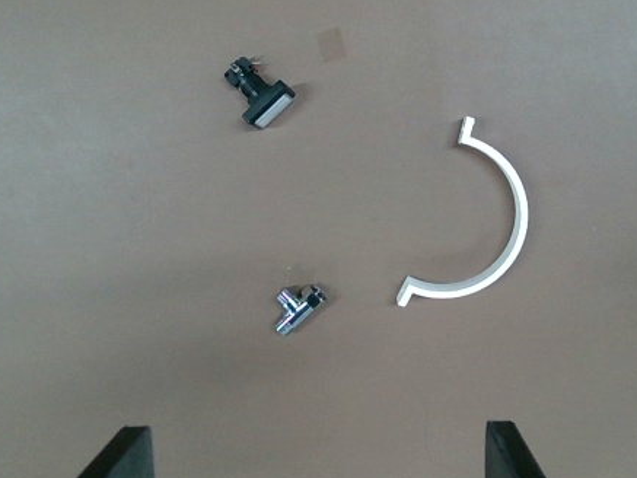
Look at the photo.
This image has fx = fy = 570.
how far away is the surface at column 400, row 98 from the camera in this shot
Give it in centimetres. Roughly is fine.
54 cm or so.
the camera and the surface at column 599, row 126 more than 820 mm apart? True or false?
false
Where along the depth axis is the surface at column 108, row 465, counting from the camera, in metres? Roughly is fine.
It's roughly 0.13 m from the lens.
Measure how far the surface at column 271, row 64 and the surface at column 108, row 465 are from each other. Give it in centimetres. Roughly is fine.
47 cm or so.
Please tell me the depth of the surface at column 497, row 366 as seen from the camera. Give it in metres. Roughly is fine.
About 0.57 m from the camera.
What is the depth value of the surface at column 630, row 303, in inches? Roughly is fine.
Roughly 21 in.
